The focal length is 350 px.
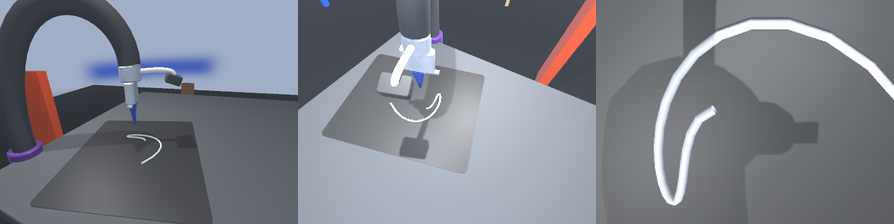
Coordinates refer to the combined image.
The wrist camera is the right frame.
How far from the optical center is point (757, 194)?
0.774 feet

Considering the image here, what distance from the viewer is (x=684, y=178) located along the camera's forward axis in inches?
8.89

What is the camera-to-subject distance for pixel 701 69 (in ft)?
0.66

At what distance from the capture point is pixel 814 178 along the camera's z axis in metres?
0.23

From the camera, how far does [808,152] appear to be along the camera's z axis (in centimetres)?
22.2

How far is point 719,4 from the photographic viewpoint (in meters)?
0.18

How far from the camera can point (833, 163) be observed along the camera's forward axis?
0.23 m
